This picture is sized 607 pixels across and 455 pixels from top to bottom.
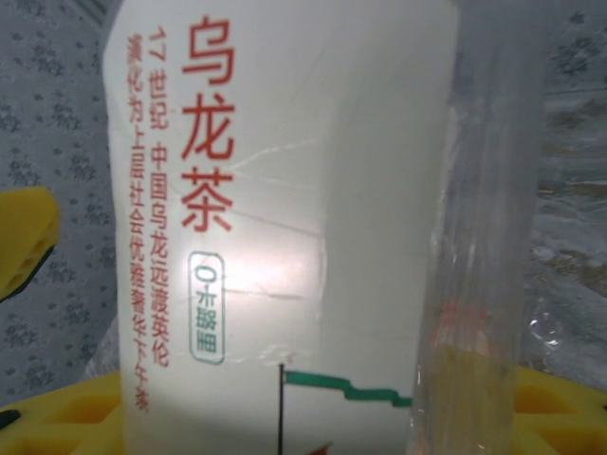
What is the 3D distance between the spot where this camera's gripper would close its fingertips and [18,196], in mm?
176

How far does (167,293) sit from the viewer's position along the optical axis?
59 mm

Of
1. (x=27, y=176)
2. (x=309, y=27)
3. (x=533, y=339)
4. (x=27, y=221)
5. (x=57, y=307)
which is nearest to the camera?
(x=309, y=27)

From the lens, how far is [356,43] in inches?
2.09

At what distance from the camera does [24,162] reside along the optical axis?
58.2 cm

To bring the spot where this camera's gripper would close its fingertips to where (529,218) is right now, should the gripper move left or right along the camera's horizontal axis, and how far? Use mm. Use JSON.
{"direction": "right", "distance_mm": 227}

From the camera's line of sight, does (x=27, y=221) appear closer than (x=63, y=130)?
Yes

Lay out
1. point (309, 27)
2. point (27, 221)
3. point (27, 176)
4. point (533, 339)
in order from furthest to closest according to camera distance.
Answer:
point (27, 176) > point (533, 339) > point (27, 221) > point (309, 27)

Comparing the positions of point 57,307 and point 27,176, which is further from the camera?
point 57,307

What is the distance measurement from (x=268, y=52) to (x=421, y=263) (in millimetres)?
39

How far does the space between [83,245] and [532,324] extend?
69.4 cm

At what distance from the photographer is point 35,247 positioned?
0.618 ft

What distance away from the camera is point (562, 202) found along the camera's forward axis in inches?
14.27

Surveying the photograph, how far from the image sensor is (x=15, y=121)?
0.568m

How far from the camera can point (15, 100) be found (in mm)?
565

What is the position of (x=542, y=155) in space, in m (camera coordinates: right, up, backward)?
(0.256, 0.078, -0.397)

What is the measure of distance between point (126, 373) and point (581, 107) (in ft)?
1.632

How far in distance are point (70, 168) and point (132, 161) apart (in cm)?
69.1

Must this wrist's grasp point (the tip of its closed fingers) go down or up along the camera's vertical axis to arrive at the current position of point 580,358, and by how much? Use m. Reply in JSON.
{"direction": "down", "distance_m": 0.071}

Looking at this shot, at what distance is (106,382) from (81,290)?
0.707 meters

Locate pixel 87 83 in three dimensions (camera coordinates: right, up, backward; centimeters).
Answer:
(-37.8, 25.1, -63.8)

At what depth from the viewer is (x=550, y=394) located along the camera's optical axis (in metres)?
0.067

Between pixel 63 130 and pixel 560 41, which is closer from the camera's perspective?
pixel 560 41

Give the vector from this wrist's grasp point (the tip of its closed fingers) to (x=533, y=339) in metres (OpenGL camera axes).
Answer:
(0.199, -0.063, -0.228)

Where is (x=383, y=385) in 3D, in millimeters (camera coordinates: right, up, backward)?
(12, -24, -56)

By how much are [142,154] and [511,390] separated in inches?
3.15

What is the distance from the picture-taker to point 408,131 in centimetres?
5.4
